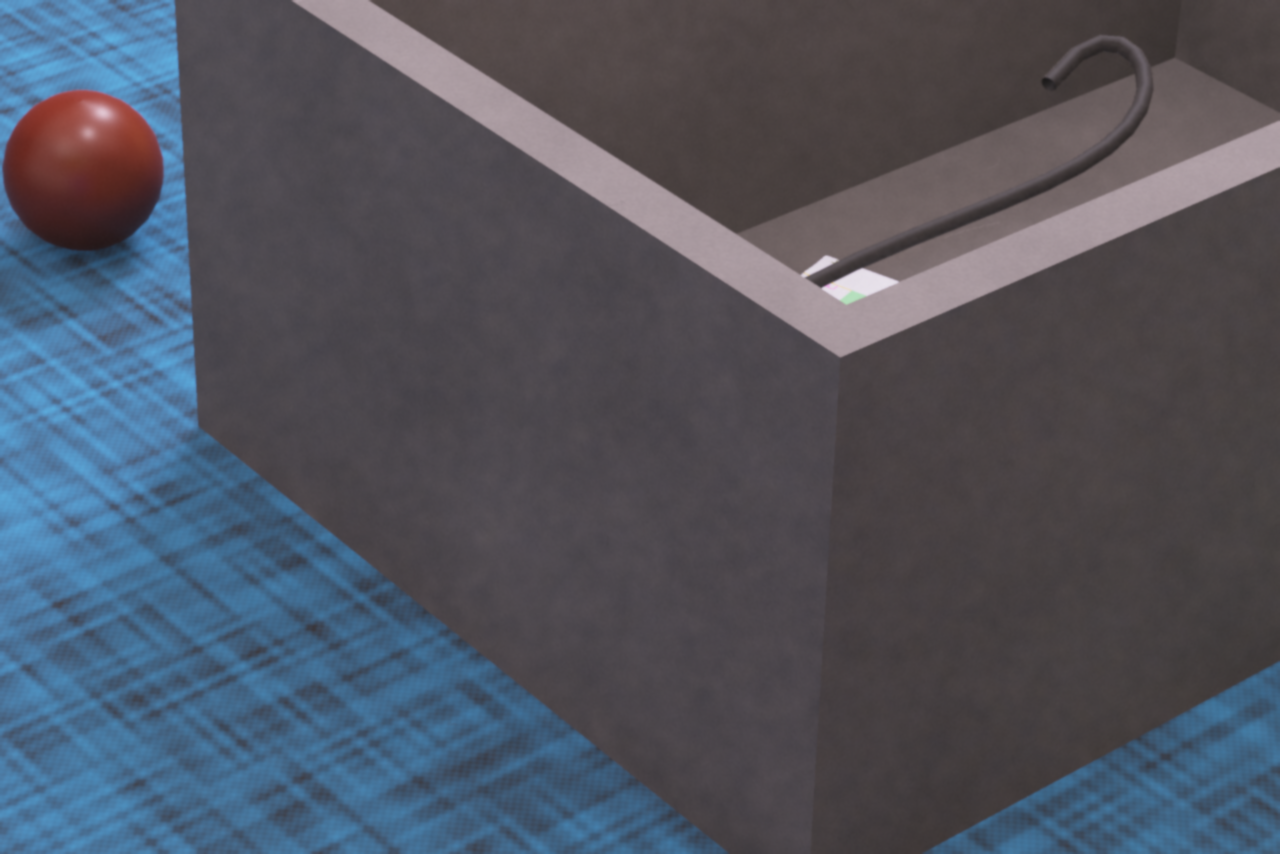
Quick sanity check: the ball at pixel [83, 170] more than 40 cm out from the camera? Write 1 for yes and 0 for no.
1
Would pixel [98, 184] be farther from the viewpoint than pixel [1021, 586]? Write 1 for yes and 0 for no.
1
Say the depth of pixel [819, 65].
85.0 cm.
